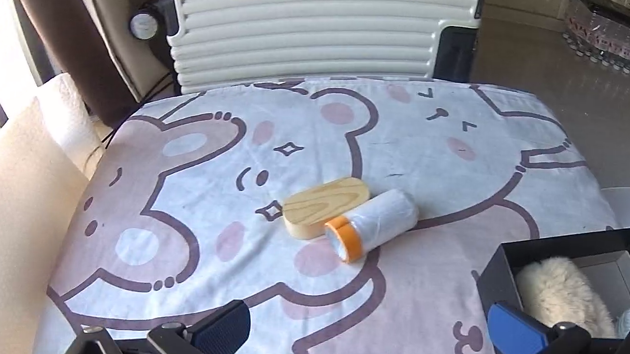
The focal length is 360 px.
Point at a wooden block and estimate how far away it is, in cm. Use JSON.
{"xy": [324, 205], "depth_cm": 36.1}
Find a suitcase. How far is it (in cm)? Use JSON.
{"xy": [317, 22], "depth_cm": 46.2}
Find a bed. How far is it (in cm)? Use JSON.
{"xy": [418, 157], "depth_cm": 44.3}
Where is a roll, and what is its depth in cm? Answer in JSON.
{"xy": [375, 223], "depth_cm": 33.1}
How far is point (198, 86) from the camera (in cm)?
51.7
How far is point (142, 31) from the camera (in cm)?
41.4
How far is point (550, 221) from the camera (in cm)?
39.0
